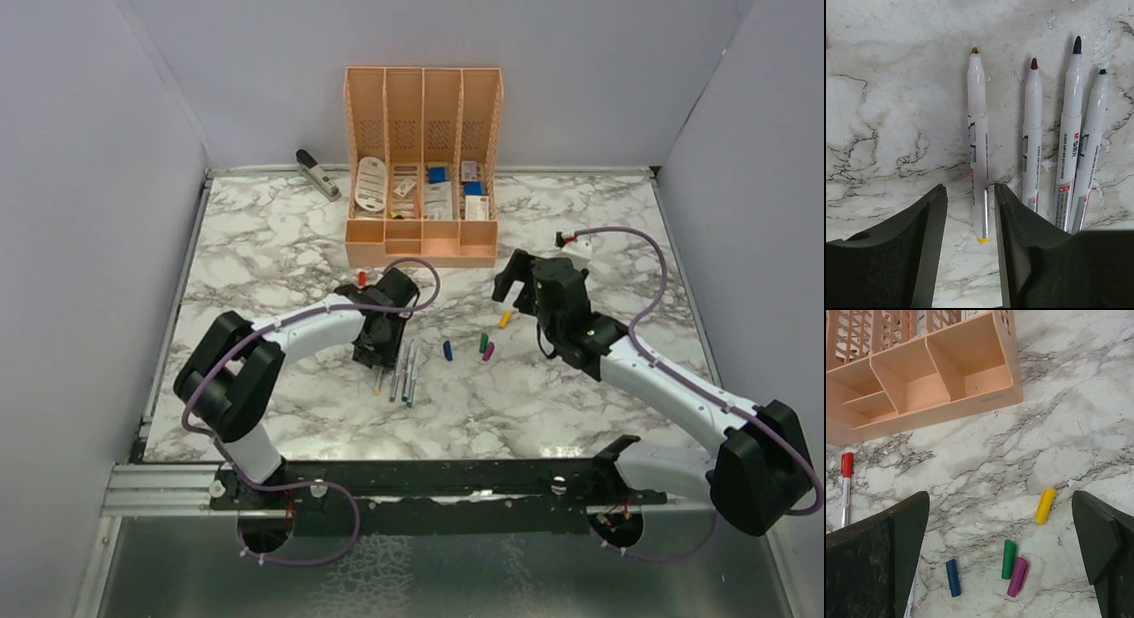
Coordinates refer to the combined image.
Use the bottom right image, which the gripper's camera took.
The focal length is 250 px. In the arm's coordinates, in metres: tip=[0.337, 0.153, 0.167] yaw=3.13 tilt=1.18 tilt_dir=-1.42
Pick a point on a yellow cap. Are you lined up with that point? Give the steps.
Yellow cap: at (1045, 505)
Spot straight below the gripper: (1051, 513)
Offset right in the image ≈ -0.003 m
Offset up in the image ≈ 0.009 m
Image right, in the arm's axes = (cos(yaw), sin(yaw)) = (cos(3.13), sin(3.13)) = (-1.000, 0.012)
Image up, in the arm's axes = (-sin(yaw), cos(yaw)) = (-0.012, -1.000)
Move = offset right * image right + offset up * image up = -0.003 * (-1.000, 0.012) + 0.009 * (-0.012, -1.000) = (0.003, -0.009) m
Goal = tip + move = (0.337, 0.153) + (0.003, -0.009) = (0.340, 0.144) m
Length of the move = sqrt(0.003^2 + (-0.009)^2) = 0.009 m
Lined up (within 0.02 m)? 0.009 < 0.02, so yes
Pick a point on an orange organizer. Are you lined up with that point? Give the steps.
Orange organizer: at (953, 393)
Spot straight below the gripper: (1051, 513)
Offset right in the image ≈ -0.108 m
Offset up in the image ≈ 0.150 m
Image right, in the arm's axes = (cos(yaw), sin(yaw)) = (cos(3.13), sin(3.13)) = (-1.000, 0.012)
Image up, in the arm's axes = (-sin(yaw), cos(yaw)) = (-0.012, -1.000)
Move = offset right * image right + offset up * image up = -0.108 * (-1.000, 0.012) + 0.150 * (-0.012, -1.000) = (0.106, -0.151) m
Goal = tip + move = (0.337, 0.153) + (0.106, -0.151) = (0.443, 0.002) m
Length of the move = sqrt(0.106^2 + (-0.151)^2) = 0.184 m
Lined up (within 0.02 m)? 0.184 >= 0.02, so no
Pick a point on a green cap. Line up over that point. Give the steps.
Green cap: at (1009, 559)
Spot straight below the gripper: (1051, 513)
Offset right in the image ≈ -0.046 m
Offset up in the image ≈ -0.049 m
Image right, in the arm's axes = (cos(yaw), sin(yaw)) = (cos(3.13), sin(3.13)) = (-1.000, 0.012)
Image up, in the arm's axes = (-sin(yaw), cos(yaw)) = (-0.012, -1.000)
Move = offset right * image right + offset up * image up = -0.046 * (-1.000, 0.012) + (-0.049) * (-0.012, -1.000) = (0.047, 0.048) m
Goal = tip + move = (0.337, 0.153) + (0.047, 0.048) = (0.384, 0.201) m
Length of the move = sqrt(0.047^2 + 0.048^2) = 0.067 m
Lined up before the move (within 0.02 m)? 0.067 >= 0.02, so no
